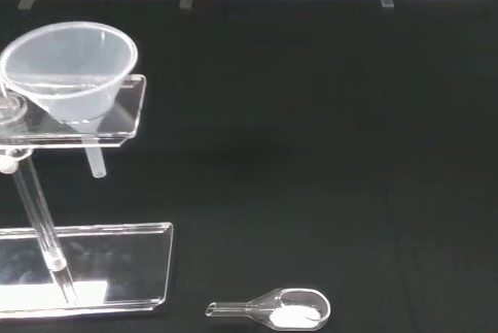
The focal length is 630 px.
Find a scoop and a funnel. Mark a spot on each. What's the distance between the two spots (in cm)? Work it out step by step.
Scoop: at (275, 310), depth ≈ 54.1 cm
Funnel: at (70, 67), depth ≈ 46.7 cm
Gap across the image ≈ 24.5 cm
Depth gap = 54.1 − 46.7 = 7.4 cm
Total distance = √(gap across the image² + depth gap²) = √(24.5² + 7.4²) = 25.6 cm
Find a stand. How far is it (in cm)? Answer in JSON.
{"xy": [76, 264], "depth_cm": 57.9}
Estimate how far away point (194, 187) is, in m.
0.662
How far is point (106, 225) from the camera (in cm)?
61.6
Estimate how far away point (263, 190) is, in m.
0.662
